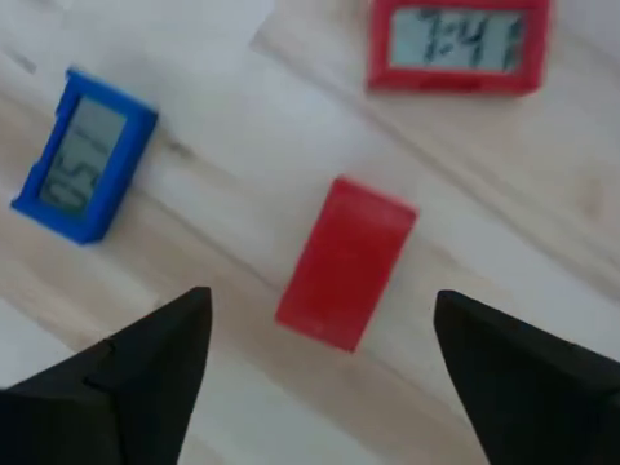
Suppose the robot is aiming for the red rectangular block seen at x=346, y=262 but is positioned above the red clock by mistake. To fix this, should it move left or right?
left
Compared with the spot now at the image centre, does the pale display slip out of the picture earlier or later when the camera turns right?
earlier
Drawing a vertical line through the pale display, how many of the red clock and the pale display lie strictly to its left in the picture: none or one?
none
